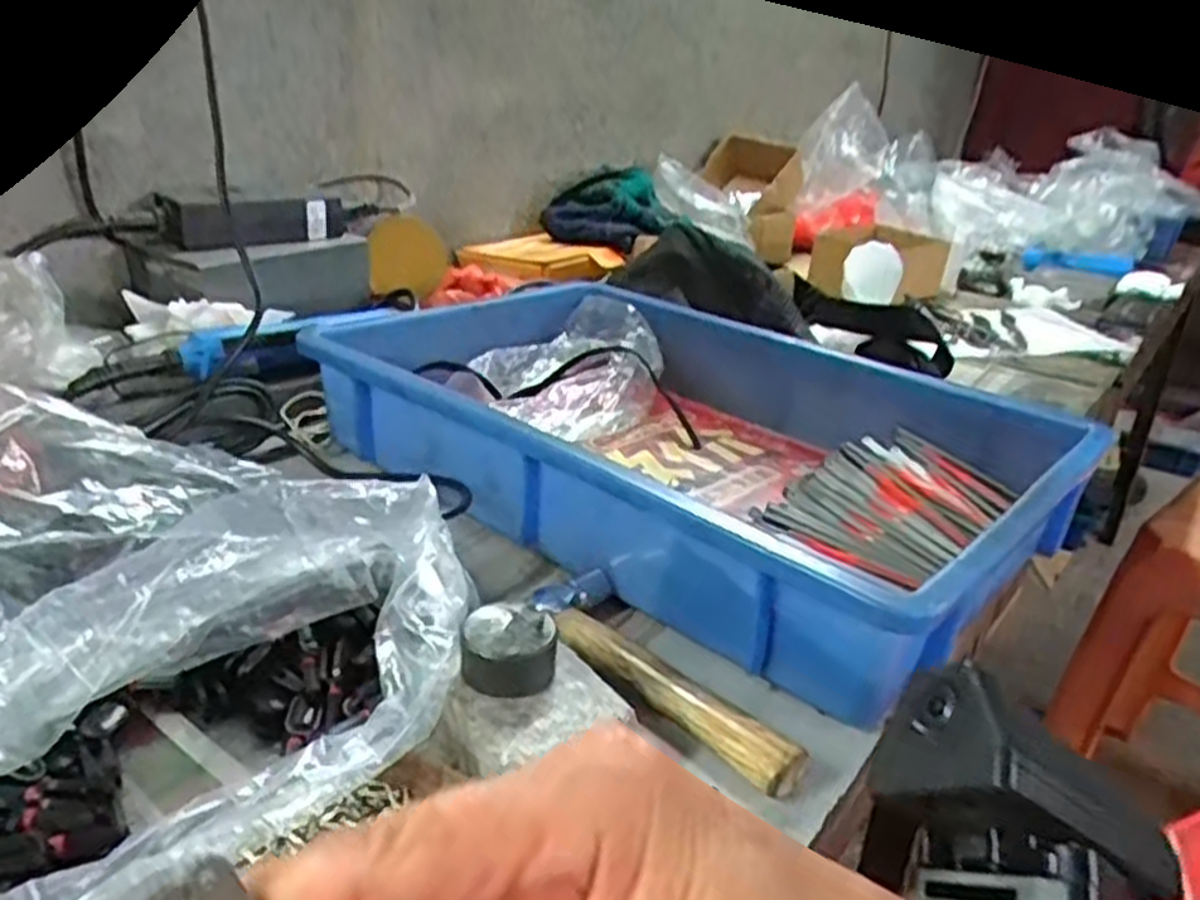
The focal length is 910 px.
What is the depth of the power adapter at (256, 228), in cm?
69.9
